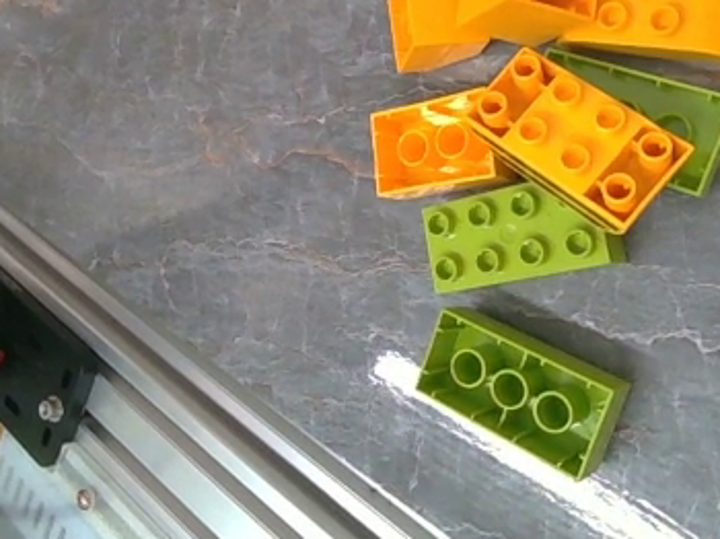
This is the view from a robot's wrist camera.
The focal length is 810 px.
<question>How far to the left or right of where the gripper is pointing is the upside-down green brick located at <521, 389>? In cm, please. Leave out the unit. Count right as positive.</question>
<answer>6.3</answer>
<question>Would the gripper have to move left or right to meet the aluminium rail located at <182, 420>?</question>
<answer>left</answer>
<question>depth from camera for the aluminium rail located at <182, 420>
In cm, please. Leave out the unit.</question>
<answer>38.4</answer>
<question>Is the gripper going to be short of the upside-down green brick located at <521, 389> even after moving 30 centimetres in the direction it points?</question>
<answer>no</answer>
